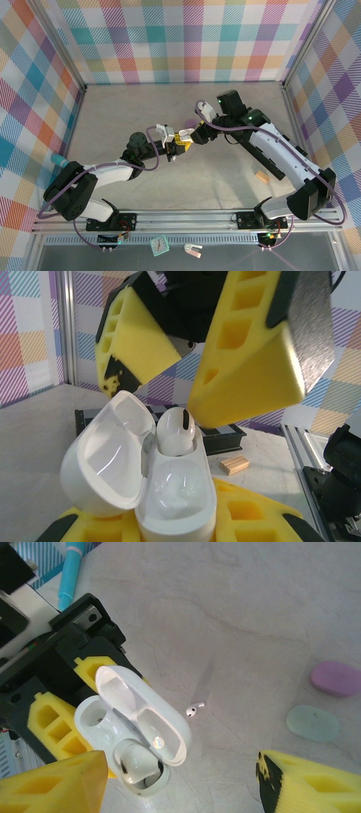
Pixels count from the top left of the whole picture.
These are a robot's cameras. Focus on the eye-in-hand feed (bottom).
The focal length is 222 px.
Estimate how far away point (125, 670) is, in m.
0.107
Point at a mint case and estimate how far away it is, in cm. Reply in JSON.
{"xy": [312, 723], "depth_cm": 27.9}
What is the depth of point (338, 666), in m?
0.296
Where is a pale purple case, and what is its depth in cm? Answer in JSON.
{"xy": [335, 678], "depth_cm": 29.1}
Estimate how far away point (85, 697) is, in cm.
16.5
